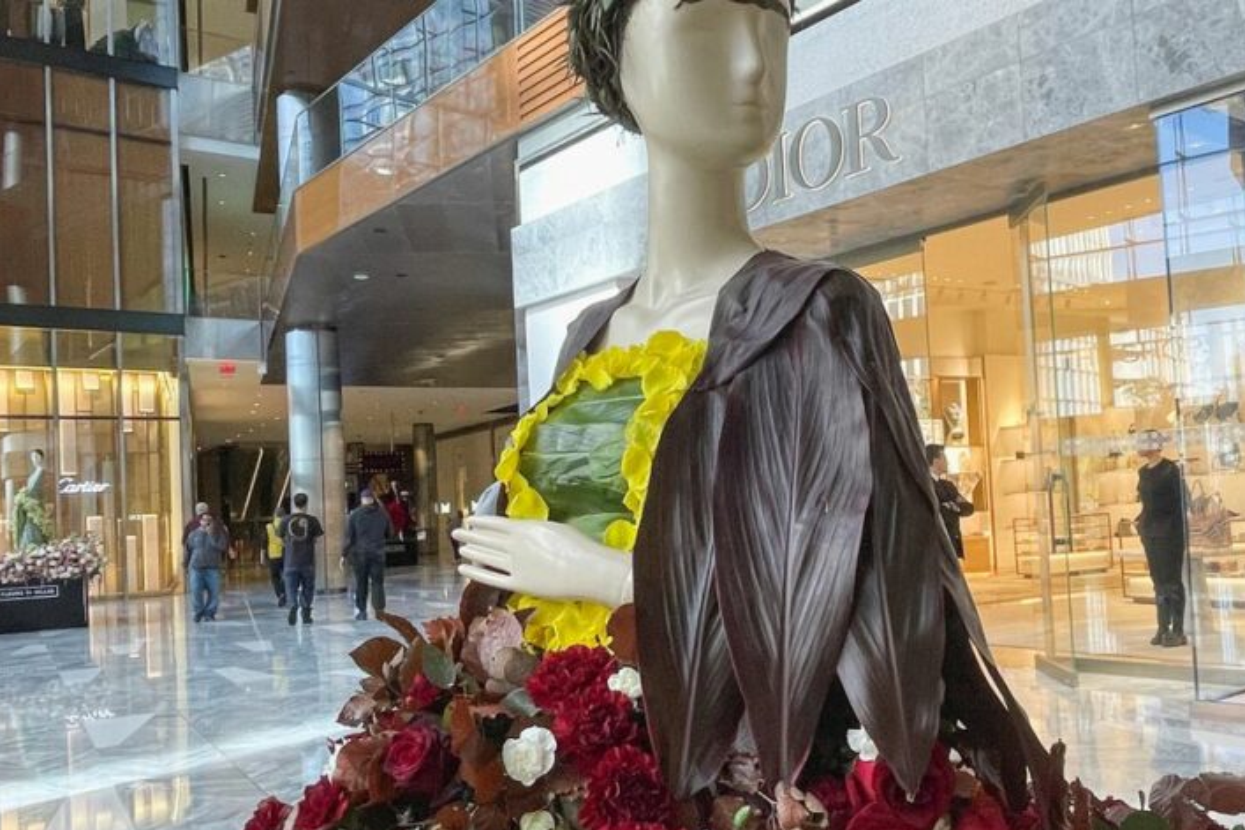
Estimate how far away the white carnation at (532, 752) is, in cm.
110.1
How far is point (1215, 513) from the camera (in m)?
6.449
